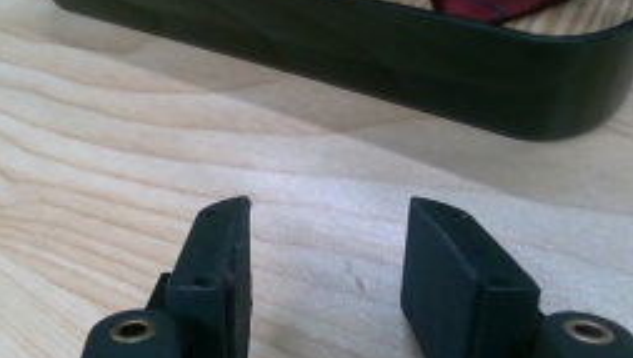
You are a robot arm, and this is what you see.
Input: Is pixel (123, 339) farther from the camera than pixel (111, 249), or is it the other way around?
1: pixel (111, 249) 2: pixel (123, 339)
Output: 1
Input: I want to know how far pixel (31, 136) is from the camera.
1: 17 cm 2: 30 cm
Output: 1
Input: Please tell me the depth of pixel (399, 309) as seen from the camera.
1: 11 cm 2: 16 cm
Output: 1
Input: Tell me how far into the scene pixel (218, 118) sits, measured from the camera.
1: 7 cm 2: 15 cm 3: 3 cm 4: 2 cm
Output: 2
